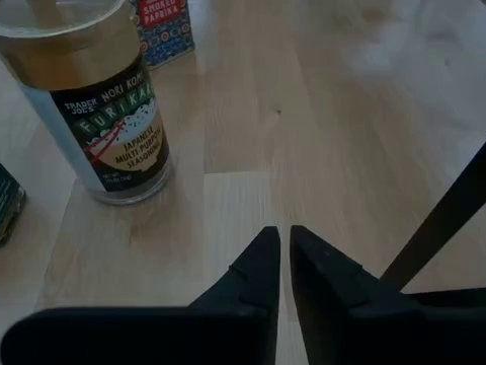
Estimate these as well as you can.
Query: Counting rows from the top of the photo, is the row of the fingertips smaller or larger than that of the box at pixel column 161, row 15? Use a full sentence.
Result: The row number is larger for the fingertips.
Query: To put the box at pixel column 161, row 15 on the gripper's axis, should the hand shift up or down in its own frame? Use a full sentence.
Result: For pointing at the box at pixel column 161, row 15, the required vertical shift in the gripper frame is up.
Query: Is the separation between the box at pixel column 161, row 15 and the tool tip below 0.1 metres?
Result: No.
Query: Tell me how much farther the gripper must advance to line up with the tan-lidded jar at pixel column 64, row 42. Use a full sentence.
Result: Depth-wise, along the approach, the tan-lidded jar at pixel column 64, row 42 lies in front of the fingers by 4.5 centimetres.
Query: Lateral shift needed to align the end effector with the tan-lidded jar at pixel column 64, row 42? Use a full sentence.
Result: To be in line with the tan-lidded jar at pixel column 64, row 42, the fingertips should slide 8.5 centimetres left.
